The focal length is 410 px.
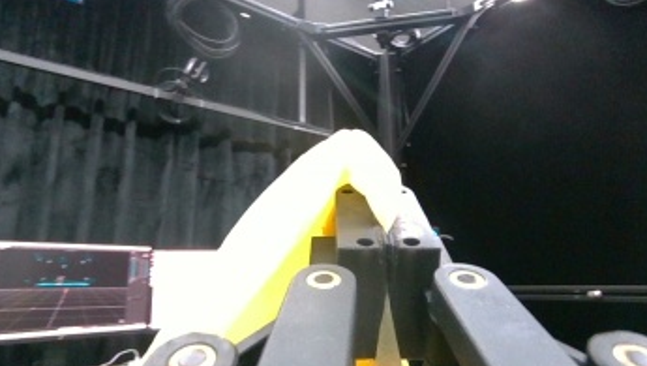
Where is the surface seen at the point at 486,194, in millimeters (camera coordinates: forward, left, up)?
(1354, -548, -38)

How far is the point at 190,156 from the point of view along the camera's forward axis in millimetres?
2175

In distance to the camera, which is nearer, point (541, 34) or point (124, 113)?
point (541, 34)

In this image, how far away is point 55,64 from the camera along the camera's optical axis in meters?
1.839

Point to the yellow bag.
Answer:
(308, 222)

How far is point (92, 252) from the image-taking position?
5.331 ft

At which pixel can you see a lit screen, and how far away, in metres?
(55,293), 1.523 metres

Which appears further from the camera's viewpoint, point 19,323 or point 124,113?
point 124,113

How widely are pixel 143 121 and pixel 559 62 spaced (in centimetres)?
182.2

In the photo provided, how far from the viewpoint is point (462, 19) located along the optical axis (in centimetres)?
149.1

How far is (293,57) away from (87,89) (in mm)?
1206

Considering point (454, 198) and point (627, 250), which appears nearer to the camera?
point (627, 250)

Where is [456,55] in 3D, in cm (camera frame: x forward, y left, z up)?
(154.7, -50.6, 48.4)

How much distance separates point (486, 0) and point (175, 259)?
5.305 ft

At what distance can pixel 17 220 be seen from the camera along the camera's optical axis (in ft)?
5.527

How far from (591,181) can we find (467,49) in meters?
0.668

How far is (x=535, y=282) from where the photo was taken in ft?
3.860

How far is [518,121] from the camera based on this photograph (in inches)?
51.25

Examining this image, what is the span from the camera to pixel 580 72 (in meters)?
1.167
